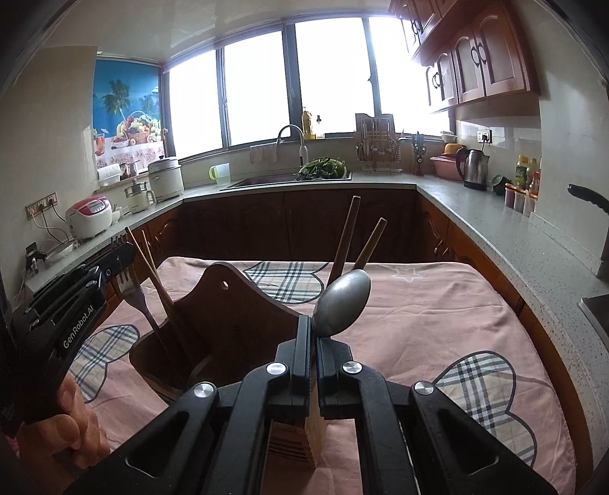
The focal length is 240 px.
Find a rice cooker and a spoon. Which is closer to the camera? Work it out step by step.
Rice cooker: at (163, 172), depth ≈ 134.2 cm
Spoon: at (341, 303), depth ≈ 10.8 cm
Compare the depths: 10.8 < 134.2
Closer: spoon
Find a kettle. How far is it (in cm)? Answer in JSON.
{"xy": [474, 172], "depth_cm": 97.4}
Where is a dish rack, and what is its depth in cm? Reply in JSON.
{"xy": [377, 145], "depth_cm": 134.9}
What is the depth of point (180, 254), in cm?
138.1
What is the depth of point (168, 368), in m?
0.159
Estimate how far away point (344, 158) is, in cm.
157.8
